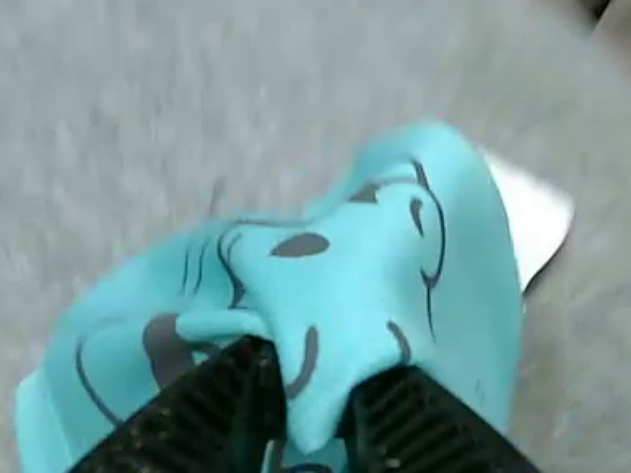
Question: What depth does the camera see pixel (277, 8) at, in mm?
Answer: Roughly 389mm.

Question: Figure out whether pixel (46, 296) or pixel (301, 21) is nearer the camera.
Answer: Pixel (46, 296).

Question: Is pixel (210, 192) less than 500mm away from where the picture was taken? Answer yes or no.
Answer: Yes.

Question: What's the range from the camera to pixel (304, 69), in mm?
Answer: Roughly 378mm.

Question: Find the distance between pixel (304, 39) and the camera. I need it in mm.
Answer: Roughly 384mm.

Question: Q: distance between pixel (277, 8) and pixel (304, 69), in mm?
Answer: Roughly 39mm.

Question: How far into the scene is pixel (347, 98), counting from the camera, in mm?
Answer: Roughly 375mm.

